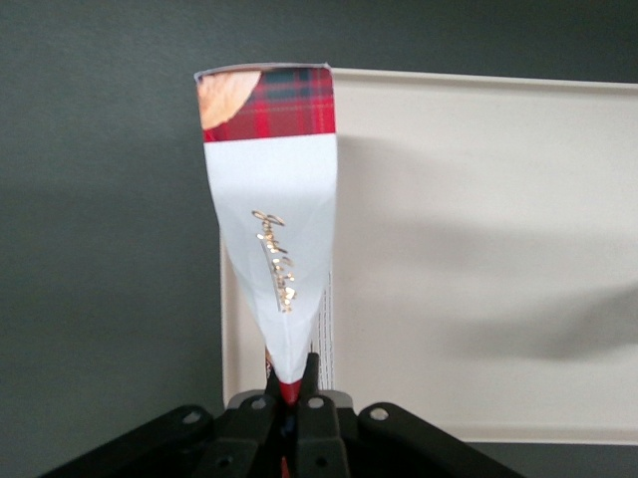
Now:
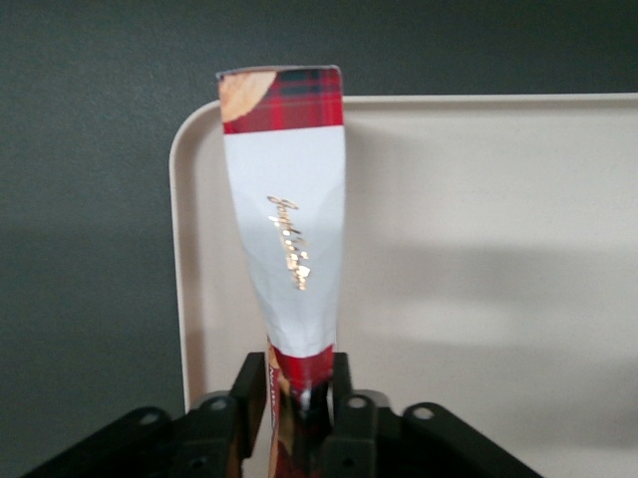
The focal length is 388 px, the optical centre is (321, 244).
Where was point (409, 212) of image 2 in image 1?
[408, 168]
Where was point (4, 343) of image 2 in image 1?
[77, 258]
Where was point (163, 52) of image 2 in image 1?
[217, 22]
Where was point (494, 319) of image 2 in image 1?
[469, 256]
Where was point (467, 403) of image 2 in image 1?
[442, 321]
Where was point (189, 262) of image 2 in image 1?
hidden
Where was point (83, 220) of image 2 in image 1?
[144, 160]
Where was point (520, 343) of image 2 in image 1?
[487, 275]
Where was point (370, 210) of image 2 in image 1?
[378, 164]
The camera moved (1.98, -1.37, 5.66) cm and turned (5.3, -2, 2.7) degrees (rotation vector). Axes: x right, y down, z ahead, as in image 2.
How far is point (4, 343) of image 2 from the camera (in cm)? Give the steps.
Same point in image 1: (77, 258)
Lens distortion: small
Without the rotation = (77, 258) rotated by (-5.3, 2, -2.7) degrees = (95, 305)
Shift in x = 95 - 4 = 91 px
Pixels from centre = 95 - 321 = -226 px
Depth = (focal length * move right - pixels from centre * move ahead) / shift = (388 * 1.98 - (-226) * 5.66) / 91 = (768.24 - (-1279.16)) / 91 = 2047.4 / 91 = 22.5 cm
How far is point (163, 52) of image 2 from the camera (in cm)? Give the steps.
Same point in image 1: (217, 22)
Lens distortion: small
Without the rotation = (217, 22) rotated by (-5.3, 2, -2.7) degrees = (227, 74)
Shift in x = 227 - 163 = 64 px
Pixels from centre = 227 - 321 = -94 px
Depth = (focal length * move right - pixels from centre * move ahead) / shift = (388 * 1.98 - (-94) * 5.66) / 64 = (768.24 - (-532.04)) / 64 = 1300.28 / 64 = 20.3 cm
